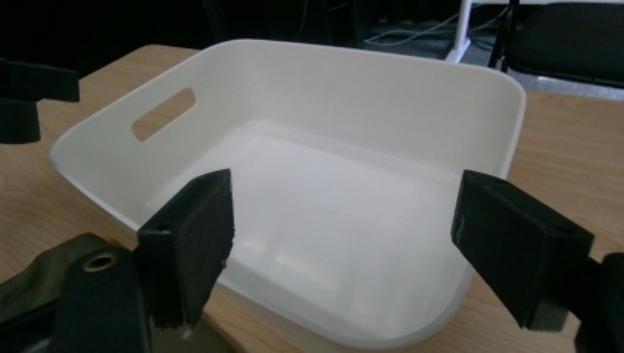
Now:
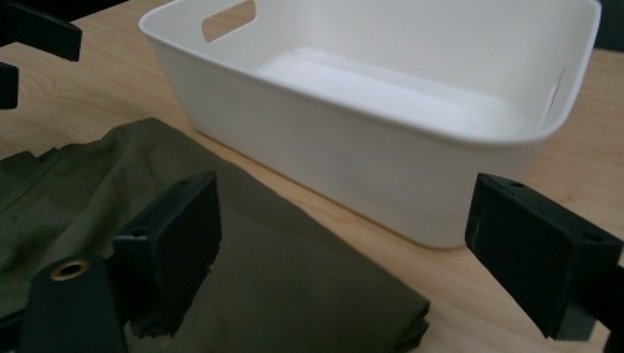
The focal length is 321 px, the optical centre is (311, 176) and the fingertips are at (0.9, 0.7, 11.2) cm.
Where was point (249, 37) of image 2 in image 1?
[191, 123]
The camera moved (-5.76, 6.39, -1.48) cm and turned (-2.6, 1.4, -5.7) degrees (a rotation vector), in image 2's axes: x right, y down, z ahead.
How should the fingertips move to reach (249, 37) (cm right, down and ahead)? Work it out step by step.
Same point in image 1: (191, 123)
Lens distortion: small
Without the rotation = (191, 123) rotated by (2.6, -1.4, 5.7) degrees = (188, 95)
Disparity in x = 188 - 249 = -61 px
Pixels from centre = 188 - 311 = -123 px
Depth = (focal length * move right - pixels from centre * move ahead) / disparity = (321 * (-5.76) - (-123) * (-1.48)) / (-61) = (-1848.96 - 182.04) / (-61) = -2031 / (-61) = 33.3 cm
Right of the camera = (x - centre x) * depth / focal length = (249 - 311) * 33.3 / 321 = -6.4 cm
Down from the camera = (y - centre y) * depth / focal length = (37 - 176) * 33.3 / 321 = -14.4 cm
From the fingertips = (right, down, depth) - fingertips = (-6.4, -14.4, 33.3) - (0.9, 0.7, 11.2) = (-7.3, -15.1, 22.1) cm
Between the fingers? no
